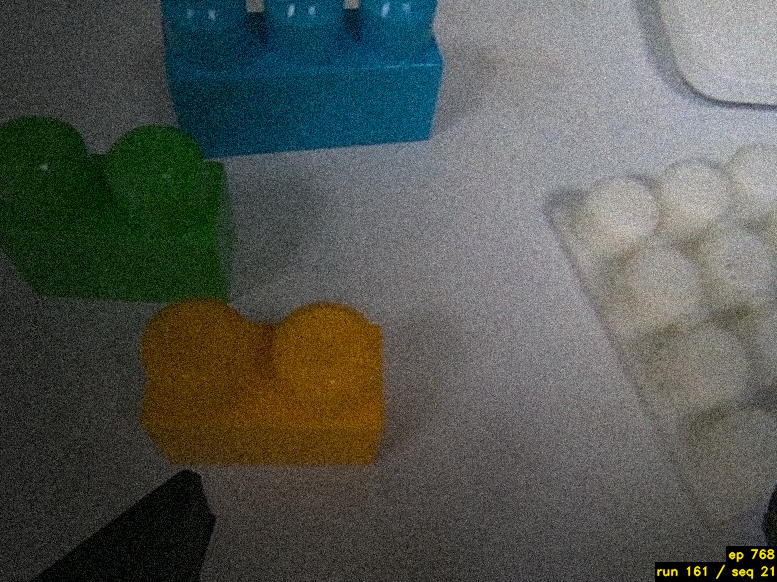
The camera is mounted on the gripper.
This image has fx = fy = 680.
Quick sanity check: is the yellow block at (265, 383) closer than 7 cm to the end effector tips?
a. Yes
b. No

b

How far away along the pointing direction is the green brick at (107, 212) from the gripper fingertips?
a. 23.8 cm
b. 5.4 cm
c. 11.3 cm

c

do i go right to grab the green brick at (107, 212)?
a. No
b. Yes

a

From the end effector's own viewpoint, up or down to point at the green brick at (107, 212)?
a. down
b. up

b

